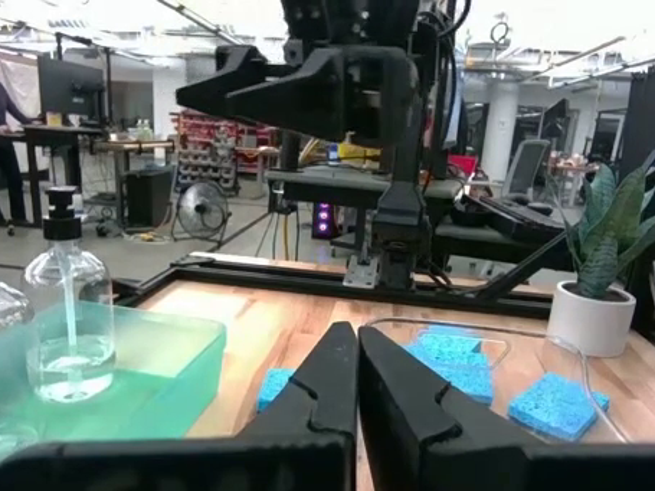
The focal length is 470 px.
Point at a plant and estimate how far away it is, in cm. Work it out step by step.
Location: (609, 238)
Edges: (585, 191), (646, 248)
Size in pixels = sqrt((646 - 585)^2 + (248 - 191)^2) = 83 px
True size: about 10.2 cm
Depth = focal length * true size / size in pixels = 470 * 10.2 / 83 = 57.8 cm
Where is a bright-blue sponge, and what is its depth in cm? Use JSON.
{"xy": [552, 408], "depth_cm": 48.1}
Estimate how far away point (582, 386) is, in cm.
52.2
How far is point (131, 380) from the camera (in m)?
0.46
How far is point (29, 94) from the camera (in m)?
3.57
